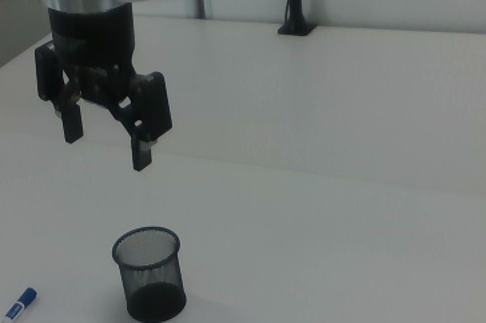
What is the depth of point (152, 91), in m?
0.73
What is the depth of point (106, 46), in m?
0.71
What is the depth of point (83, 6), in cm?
68.2
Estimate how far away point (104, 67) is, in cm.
74.1
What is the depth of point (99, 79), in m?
0.75
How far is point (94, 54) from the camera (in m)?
0.71
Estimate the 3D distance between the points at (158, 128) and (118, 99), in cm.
4.7
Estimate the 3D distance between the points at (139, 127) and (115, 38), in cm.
9.1
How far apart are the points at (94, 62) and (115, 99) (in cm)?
4.7
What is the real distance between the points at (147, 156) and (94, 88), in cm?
8.3
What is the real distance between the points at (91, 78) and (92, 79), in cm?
0.2
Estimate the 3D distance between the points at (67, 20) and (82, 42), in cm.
2.2
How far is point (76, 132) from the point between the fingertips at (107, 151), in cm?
4.4
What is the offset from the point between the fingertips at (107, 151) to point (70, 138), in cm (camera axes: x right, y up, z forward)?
-4.0, 1.4, 1.3
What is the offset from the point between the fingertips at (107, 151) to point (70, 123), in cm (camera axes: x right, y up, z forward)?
-3.9, 2.9, 0.5
